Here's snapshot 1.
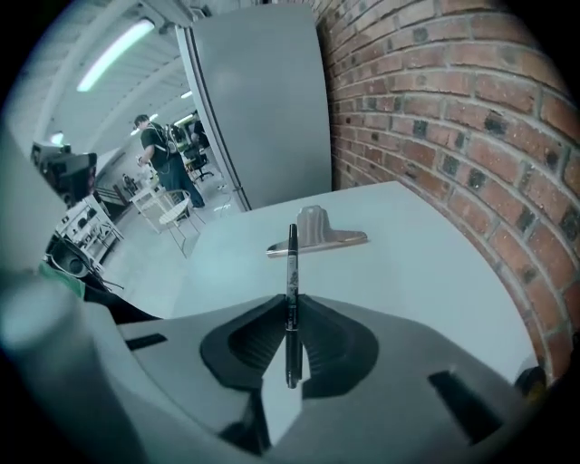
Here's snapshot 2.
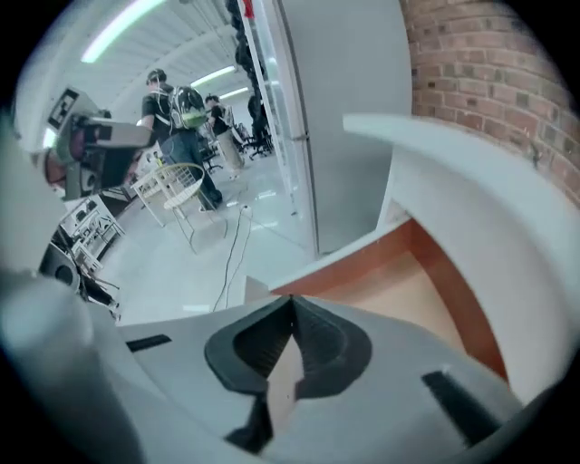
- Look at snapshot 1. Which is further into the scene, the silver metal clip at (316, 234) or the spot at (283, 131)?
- The spot at (283, 131), I'd say.
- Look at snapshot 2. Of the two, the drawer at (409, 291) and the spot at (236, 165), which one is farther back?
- The spot at (236, 165), it's more distant.
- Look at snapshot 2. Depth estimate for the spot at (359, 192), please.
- It's roughly 60.7 cm from the lens.
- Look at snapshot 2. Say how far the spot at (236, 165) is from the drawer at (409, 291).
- 374.7 cm or so.
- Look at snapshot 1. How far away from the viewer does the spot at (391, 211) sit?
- Roughly 26.9 cm.
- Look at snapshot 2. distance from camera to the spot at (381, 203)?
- Roughly 67.4 cm.
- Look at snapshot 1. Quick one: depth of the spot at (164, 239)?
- Close to 186.9 cm.
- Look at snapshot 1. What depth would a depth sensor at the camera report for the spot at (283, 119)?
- The camera is 50.1 cm from the spot at (283, 119).
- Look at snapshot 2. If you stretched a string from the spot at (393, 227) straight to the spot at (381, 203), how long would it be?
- Just about 62.4 cm.
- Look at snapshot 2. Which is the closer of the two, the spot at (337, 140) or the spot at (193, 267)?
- The spot at (337, 140) is in front.
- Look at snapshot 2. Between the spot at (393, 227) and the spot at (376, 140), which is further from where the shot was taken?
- The farther one is the spot at (376, 140).
